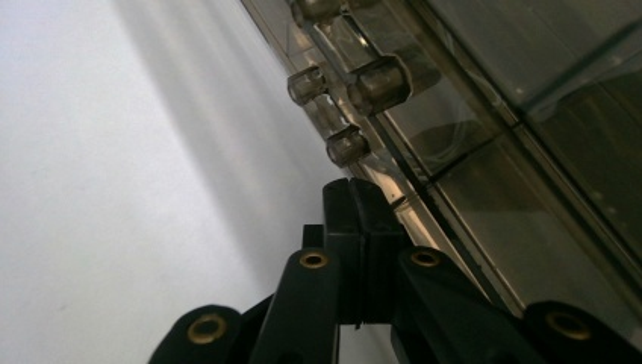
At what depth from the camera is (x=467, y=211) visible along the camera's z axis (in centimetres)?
7.7

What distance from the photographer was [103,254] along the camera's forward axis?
10.8cm

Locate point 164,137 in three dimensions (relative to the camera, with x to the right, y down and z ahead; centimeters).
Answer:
(-5.8, -1.7, 12.1)

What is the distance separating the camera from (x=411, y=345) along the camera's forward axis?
2.65 inches

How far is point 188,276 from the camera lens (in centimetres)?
10.8

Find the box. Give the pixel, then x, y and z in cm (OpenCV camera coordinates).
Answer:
[485,120], at (3.1, -1.2, 6.0)

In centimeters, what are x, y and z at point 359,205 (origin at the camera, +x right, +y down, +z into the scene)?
(1.0, 0.6, 8.5)

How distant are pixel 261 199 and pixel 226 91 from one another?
0.046 meters

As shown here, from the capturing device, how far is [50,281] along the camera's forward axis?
0.340ft

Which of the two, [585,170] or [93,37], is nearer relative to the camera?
[585,170]

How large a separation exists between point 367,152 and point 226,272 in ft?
0.200

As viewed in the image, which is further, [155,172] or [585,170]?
[155,172]

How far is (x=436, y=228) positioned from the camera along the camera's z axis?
3.08 inches

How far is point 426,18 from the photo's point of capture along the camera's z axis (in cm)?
6.0

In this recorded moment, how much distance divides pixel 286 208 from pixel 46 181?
8.3 centimetres

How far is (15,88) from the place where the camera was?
12.1 centimetres

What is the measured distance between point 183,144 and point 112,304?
58 mm

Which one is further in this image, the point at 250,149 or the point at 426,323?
the point at 250,149
